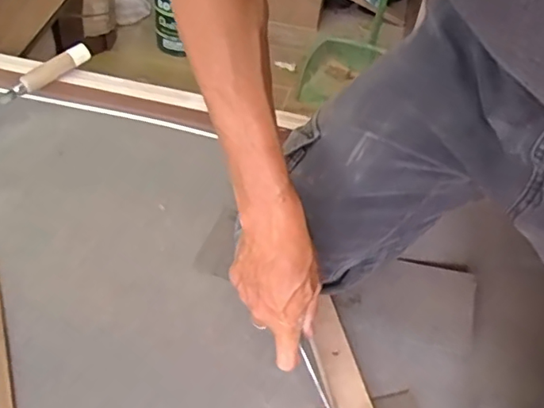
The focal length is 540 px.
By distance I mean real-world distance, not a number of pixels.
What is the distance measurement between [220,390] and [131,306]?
133 mm

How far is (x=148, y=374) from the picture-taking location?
1.760 ft

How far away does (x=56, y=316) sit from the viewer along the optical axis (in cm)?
56.5

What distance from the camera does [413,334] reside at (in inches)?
23.60

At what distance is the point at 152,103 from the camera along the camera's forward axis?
0.78 m

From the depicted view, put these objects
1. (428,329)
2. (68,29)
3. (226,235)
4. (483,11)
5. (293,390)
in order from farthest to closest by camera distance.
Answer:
(68,29) → (226,235) → (428,329) → (293,390) → (483,11)

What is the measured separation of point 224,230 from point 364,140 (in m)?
0.24

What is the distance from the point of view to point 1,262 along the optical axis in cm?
59.7

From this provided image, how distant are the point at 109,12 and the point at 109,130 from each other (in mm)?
906

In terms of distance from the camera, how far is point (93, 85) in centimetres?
78.0

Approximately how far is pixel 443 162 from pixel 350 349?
8.39 inches

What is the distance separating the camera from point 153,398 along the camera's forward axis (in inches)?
20.53

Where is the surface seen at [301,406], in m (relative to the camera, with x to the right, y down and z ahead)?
(0.027, 0.193, 0.537)

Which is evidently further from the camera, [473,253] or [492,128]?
[473,253]

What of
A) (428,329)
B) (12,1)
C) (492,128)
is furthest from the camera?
(12,1)

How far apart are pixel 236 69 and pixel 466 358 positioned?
38.7 centimetres

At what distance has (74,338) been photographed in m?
0.55

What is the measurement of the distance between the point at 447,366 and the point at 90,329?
36.8 centimetres

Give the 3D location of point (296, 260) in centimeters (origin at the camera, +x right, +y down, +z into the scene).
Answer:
(2.0, 4.7, 46.3)

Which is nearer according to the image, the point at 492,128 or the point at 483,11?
the point at 483,11

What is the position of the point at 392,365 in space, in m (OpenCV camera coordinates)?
(0.120, 0.163, 0.573)

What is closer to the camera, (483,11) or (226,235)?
(483,11)

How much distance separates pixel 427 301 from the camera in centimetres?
62.3
